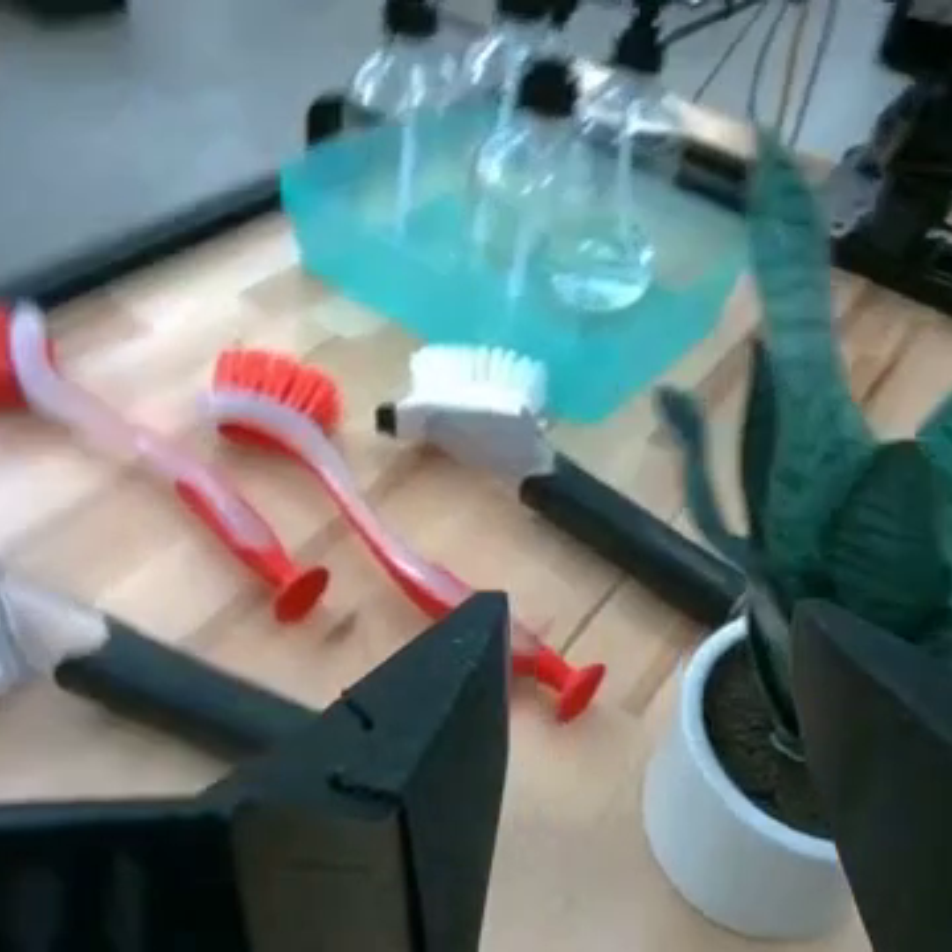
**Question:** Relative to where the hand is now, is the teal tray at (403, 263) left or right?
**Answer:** left

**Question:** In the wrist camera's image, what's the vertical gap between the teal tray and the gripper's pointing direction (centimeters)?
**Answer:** 0.5 up

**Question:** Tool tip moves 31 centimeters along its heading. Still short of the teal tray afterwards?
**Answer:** yes

